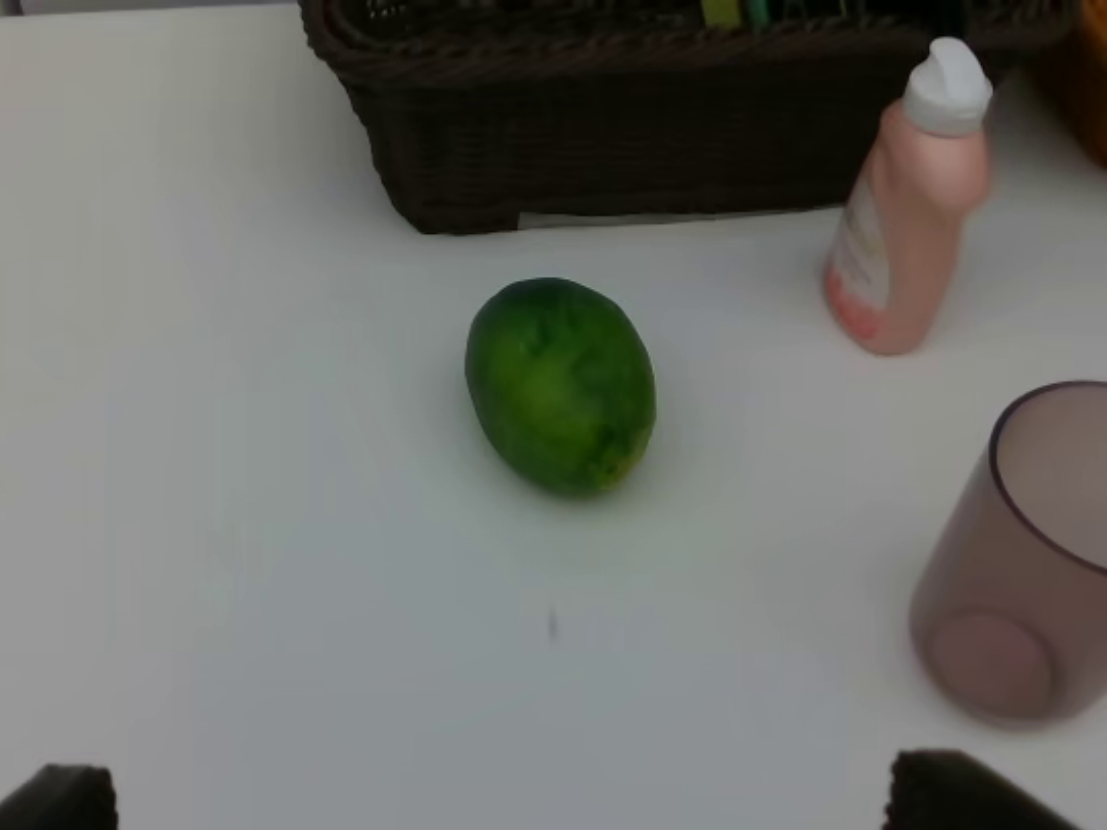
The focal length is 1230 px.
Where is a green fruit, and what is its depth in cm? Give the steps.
Position in the image: (561, 384)
Edges: (527, 281), (598, 493)
Apparent span = sqrt((598 - 527)^2 + (493 - 281)^2) = 224 px
True span: about 8.2 cm
Depth = focal length * true span / apparent span = 1230 * 8.2 / 224 = 45.0 cm
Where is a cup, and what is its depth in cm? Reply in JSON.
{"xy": [1022, 563], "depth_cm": 33.6}
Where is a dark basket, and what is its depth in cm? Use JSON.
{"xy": [618, 145], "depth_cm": 49.5}
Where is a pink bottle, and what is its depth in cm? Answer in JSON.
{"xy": [904, 206], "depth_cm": 44.0}
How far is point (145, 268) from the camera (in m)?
0.525
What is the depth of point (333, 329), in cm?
50.5
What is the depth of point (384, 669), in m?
0.410
